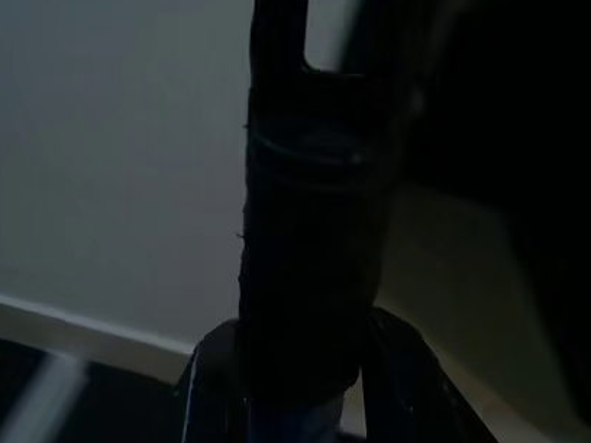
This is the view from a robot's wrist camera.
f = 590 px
For this photo, is the spot at pixel (328,436) or the spot at pixel (90,271) closer to the camera? -> the spot at pixel (328,436)
What's the spatial distance between the spot at pixel (235,391) and the spot at pixel (193,401)? -> approx. 0.7cm
Is the spot at pixel (60,277) in front of the spot at pixel (235,391), as seen from the camera? -> no
Checking: how far is the spot at pixel (165,335) from my camera right now? -> approx. 91.8cm
Based on this photo, what's the distance between the spot at pixel (90,271) and the spot at pixel (165,335)? -> approx. 15.6cm
